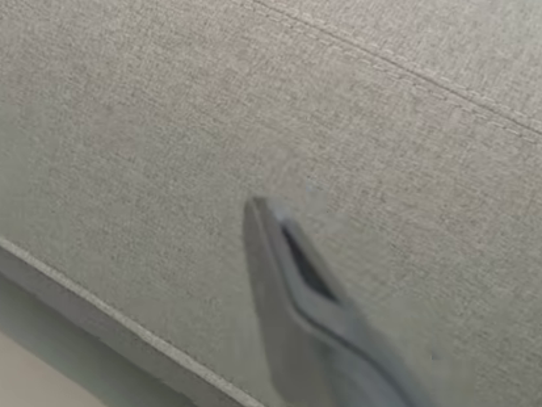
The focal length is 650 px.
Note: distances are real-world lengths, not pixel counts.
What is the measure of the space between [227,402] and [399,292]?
0.153 m

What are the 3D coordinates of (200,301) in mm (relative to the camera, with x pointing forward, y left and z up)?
(367, 40, -55)

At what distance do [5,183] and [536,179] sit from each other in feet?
0.919

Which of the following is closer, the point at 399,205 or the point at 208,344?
the point at 399,205

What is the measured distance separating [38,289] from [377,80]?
0.273 metres

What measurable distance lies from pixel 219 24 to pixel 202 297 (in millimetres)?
151

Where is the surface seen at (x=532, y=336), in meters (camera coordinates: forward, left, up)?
(0.317, -0.110, -0.058)

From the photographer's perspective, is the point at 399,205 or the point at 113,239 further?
the point at 113,239

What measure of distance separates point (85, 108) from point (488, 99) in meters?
0.188

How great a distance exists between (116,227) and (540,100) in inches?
8.42

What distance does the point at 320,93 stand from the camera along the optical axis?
0.305 m

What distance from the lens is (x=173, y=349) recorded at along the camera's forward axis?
1.314 feet

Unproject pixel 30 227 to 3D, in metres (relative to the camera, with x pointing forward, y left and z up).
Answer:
(0.388, 0.151, -0.016)

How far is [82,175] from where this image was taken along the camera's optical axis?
1.145ft

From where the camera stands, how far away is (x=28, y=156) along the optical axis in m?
0.357

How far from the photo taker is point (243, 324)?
1.197 ft

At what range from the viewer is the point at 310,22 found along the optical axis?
1.014 ft

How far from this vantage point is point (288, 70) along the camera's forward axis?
1.003 feet

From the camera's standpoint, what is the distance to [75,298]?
41.9 cm

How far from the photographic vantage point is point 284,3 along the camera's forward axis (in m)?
0.311

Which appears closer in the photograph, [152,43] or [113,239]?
[152,43]
